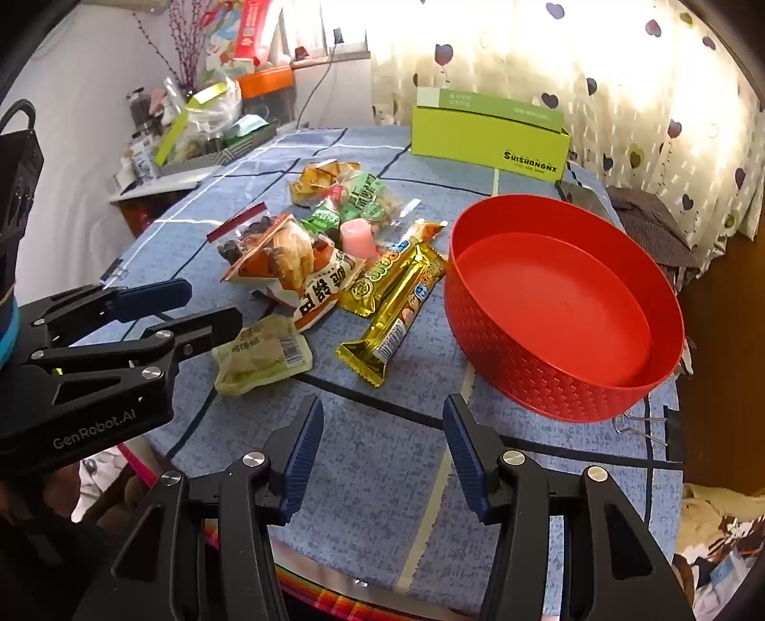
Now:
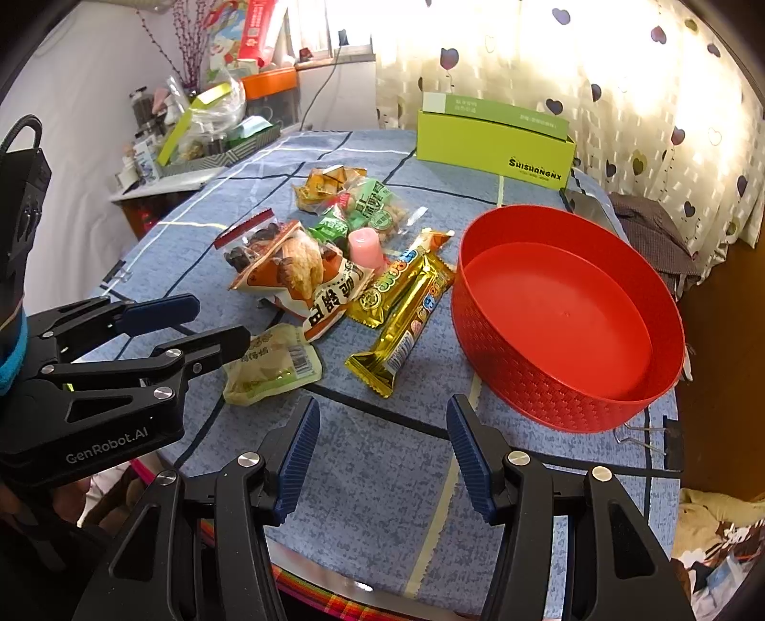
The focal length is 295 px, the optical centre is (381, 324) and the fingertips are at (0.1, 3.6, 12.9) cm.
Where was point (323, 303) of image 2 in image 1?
[314, 292]
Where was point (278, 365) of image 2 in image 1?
[269, 355]
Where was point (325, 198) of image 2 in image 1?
[319, 192]
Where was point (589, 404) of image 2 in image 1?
[586, 391]
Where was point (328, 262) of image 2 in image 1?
[319, 252]
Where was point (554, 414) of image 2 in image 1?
[550, 402]
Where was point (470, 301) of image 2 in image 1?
[463, 290]
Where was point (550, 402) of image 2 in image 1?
[545, 389]
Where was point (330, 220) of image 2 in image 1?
[322, 212]
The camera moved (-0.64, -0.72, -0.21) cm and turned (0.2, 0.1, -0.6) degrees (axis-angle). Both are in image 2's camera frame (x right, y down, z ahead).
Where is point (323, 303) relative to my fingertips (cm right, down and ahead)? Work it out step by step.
In image 1: (314, 292)
Lens distortion: small
With the camera's turn undone = (314, 292) rotated by (-0.2, -0.1, 0.6) degrees = (314, 292)
Parallax in y = 292 - 303 = -11 px
Pixels from centre = 292 - 324 = -32 px
Depth = (focal length * move down - pixels from centre * move ahead) / parallax = (295 * (-0.72) - (-32) * (-0.21)) / (-11) = (-212.4 - 6.72) / (-11) = -219.12 / (-11) = 19.9 cm
Right of the camera = (x - centre x) * depth / focal length = (323 - 381) * 19.9 / 295 = -3.9 cm
Down from the camera = (y - centre y) * depth / focal length = (303 - 324) * 19.9 / 295 = -1.4 cm
From the fingertips = (right, down, depth) - fingertips = (-3.9, -1.4, 19.9) - (0.1, 3.6, 12.9) = (-4.0, -5.0, 7.0) cm
Between the fingers? no
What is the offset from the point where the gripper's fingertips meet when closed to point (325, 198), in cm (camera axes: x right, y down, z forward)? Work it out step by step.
In image 1: (319, 192)
Lens distortion: small
With the camera's turn undone = (319, 192) rotated by (-0.2, -0.1, 0.6) degrees = (320, 193)
Parallax in x = 320 - 325 = -5 px, too small to triangulate
Estimated depth ~ 29.8 cm
Right of the camera ~ -6.1 cm
Down from the camera ~ -13.8 cm
From the fingertips = (right, down, depth) - fingertips = (-6.1, -13.8, 29.8) - (0.1, 3.6, 12.9) = (-6.2, -17.4, 16.9) cm
Between the fingers? no
